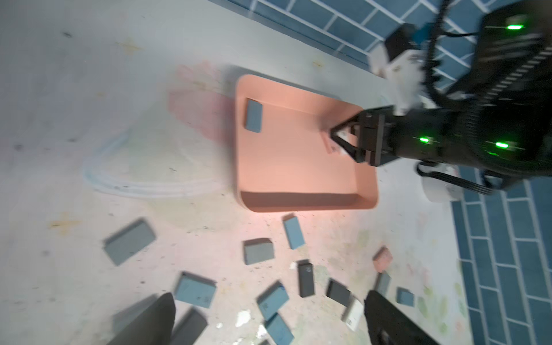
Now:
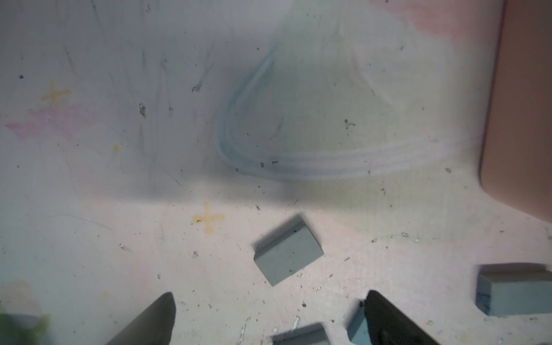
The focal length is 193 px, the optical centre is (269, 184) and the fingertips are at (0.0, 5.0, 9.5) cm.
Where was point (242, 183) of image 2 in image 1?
[101, 198]
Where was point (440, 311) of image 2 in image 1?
[228, 270]
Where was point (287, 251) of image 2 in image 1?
[130, 240]
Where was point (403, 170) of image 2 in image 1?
[201, 194]
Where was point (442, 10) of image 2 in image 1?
[211, 130]
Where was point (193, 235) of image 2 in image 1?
[48, 237]
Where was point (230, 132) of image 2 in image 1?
[95, 168]
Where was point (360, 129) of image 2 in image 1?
[179, 173]
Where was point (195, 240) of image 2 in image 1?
[49, 241]
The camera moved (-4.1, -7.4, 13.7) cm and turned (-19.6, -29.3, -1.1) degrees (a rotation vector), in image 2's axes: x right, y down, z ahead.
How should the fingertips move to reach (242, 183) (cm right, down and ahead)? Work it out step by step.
Match in image 1: (101, 198)
Lens distortion: small
Corrected for the turn = (101, 198) rotated by (19.6, 29.3, 1.1) degrees = (227, 132)
Disparity in y = 132 − 183 = -51 px
Pixels from centre = 132 − 184 = -52 px
Depth = (focal length × move down − pixels from centre × move ahead) / disparity = (193 × (-7.4) − (-52) × 13.7) / (-51) = (-1428.2 − (-712.4)) / (-51) = -715.8 / (-51) = 14.0 cm
Right of the camera = (x − centre x) × depth / focal length = (242 − 269) × 14.0 / 193 = -2.0 cm
Down from the camera = (y − centre y) × depth / focal length = (183 − 184) × 14.0 / 193 = -0.1 cm
Offset = (right, down, depth) − fingertips = (-2.0, -0.1, 14.0) − (0.0, 5.0, 9.5) = (-2.0, -5.1, 4.5) cm
Would closing now pinch that exact spot? no
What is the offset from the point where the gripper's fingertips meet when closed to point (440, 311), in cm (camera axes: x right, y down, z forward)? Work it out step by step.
Match in image 1: (228, 270)
Lens distortion: small
Corrected for the turn = (228, 270) rotated by (19.6, 29.3, 1.1) degrees = (328, 199)
Disparity in x = 328 − 440 = -112 px
Pixels from centre = 328 − 269 = 59 px
Depth = (focal length × move right − pixels from centre × move ahead) / disparity = (193 × (-4.1) − 59 × 13.7) / (-112) = (-791.3 − 808.3) / (-112) = -1599.6 / (-112) = 14.3 cm
Right of the camera ≈ 12.8 cm
Down from the camera ≈ 8.8 cm
Offset = (right, down, depth) − fingertips = (12.8, 8.8, 14.3) − (0.0, 5.0, 9.5) = (12.8, 3.8, 4.8) cm
Would closing now pinch that exact spot? no
